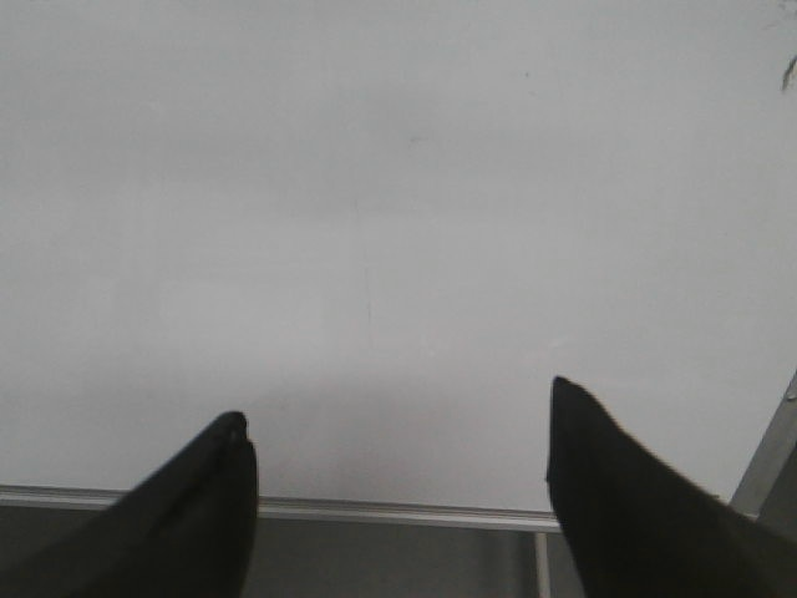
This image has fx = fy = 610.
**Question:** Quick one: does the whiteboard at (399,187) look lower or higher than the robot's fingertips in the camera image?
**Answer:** higher

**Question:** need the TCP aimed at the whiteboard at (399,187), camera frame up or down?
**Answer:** up

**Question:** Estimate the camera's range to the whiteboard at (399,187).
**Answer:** 29.2cm

